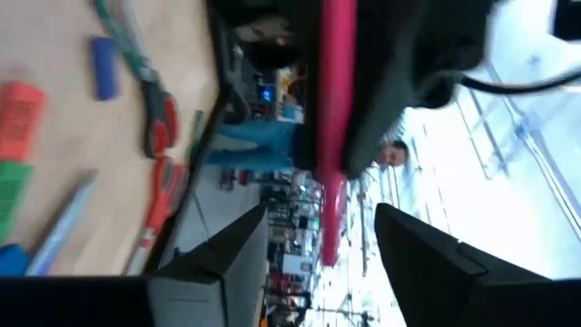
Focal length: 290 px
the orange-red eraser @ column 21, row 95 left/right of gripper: left
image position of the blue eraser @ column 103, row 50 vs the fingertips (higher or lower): higher
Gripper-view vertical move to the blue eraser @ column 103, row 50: up
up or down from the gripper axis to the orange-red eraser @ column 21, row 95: up
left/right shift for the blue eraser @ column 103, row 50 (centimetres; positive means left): +16
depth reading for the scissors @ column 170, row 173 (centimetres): 37
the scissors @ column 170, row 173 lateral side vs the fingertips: left
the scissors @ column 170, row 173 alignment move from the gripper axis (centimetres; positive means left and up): (+17, -9)
